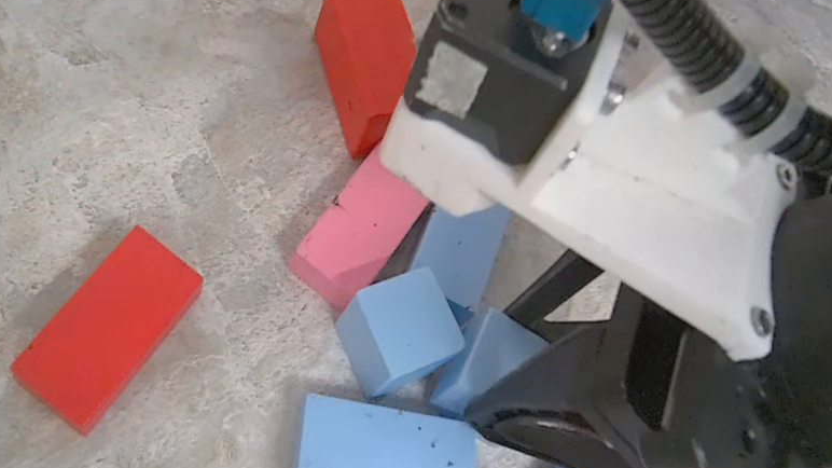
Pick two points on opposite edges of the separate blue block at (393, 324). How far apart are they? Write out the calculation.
Actual span ≈ 3.1 cm
Opposite edges: (374, 285), (420, 376)
Span in pixels = √((420 - 374)² + (376 - 285)²) = 102 px
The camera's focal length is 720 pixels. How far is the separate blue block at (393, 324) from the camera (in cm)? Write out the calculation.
Distance from the camera = focal length × actual span / span in pixels = 720 × 3.1 / 102 = 21.9 cm
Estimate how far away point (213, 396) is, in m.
0.239
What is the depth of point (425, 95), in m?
0.148
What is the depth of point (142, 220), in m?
0.255
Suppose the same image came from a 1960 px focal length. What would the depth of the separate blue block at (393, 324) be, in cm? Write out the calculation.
Distance from the camera = focal length × actual span / span in pixels = 1960 × 3.1 / 102 = 59.6 cm
